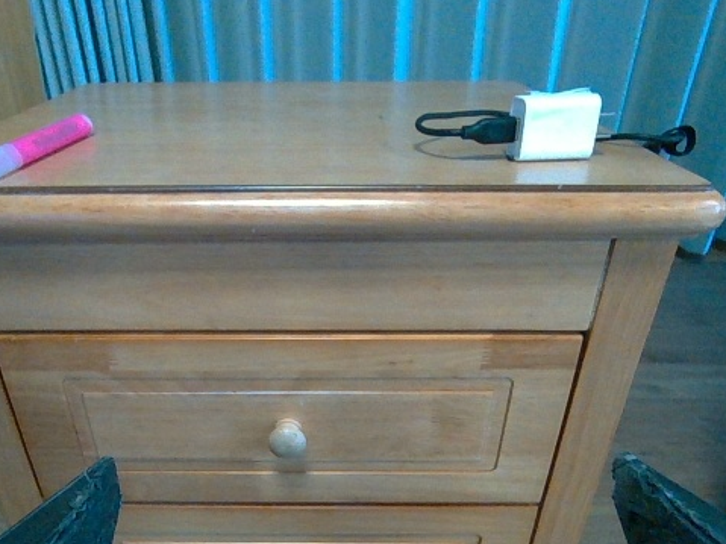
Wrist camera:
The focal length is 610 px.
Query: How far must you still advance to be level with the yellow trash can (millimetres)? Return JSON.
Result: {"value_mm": null}
